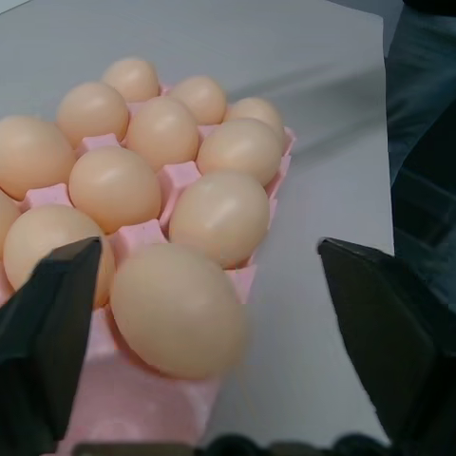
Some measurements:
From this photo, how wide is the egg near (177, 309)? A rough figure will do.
I'd put it at 2 inches.
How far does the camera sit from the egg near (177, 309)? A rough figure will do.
It's 4 inches away.
